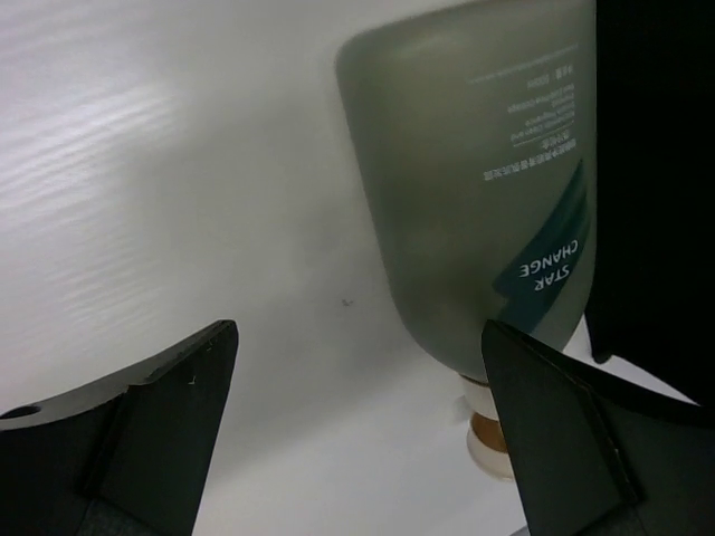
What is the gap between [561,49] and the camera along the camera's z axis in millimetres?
118

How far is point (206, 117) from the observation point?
15.0 centimetres

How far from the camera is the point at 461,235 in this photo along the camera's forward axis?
13.9 centimetres

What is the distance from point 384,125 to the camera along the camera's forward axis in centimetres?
13.3

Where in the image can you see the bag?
(659, 168)

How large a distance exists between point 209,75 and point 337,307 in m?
0.10

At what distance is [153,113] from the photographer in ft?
0.47

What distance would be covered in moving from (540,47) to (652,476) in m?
0.10

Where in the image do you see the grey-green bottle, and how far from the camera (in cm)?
[480, 190], 13.1 cm

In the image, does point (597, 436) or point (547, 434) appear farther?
point (547, 434)

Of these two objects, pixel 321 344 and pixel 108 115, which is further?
pixel 321 344

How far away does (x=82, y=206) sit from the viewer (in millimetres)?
148

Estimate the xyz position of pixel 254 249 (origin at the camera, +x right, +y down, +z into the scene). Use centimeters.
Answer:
(-4.3, -0.9, 17.4)

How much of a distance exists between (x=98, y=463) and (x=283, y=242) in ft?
0.37

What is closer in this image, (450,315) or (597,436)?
(597,436)

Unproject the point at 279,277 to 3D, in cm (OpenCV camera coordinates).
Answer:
(-3.4, 0.2, 18.2)

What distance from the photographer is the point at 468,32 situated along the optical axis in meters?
0.11

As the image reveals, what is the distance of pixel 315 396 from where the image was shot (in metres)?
0.21

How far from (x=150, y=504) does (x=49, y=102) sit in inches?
4.82
